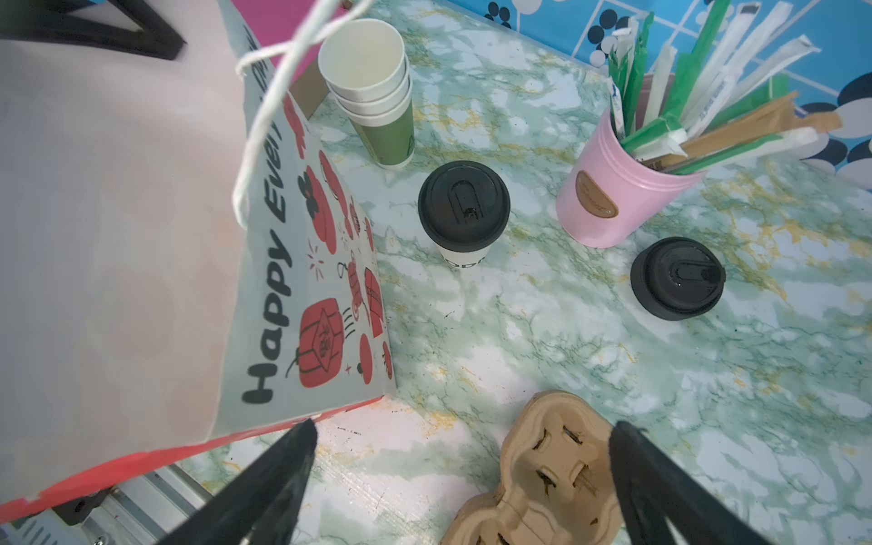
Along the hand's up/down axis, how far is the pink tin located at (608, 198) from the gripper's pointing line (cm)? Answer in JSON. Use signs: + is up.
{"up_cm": 1.0}
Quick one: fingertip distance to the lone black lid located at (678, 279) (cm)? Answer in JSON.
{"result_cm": 36.1}
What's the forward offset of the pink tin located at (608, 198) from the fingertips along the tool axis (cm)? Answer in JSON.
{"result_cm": 23.4}
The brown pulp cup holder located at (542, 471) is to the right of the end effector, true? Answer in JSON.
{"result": true}
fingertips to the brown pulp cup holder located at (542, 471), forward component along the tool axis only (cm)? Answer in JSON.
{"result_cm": 11.5}
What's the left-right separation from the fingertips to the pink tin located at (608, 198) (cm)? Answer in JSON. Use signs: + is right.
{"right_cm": 15.0}
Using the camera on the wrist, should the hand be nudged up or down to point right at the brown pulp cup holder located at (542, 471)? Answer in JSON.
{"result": "down"}
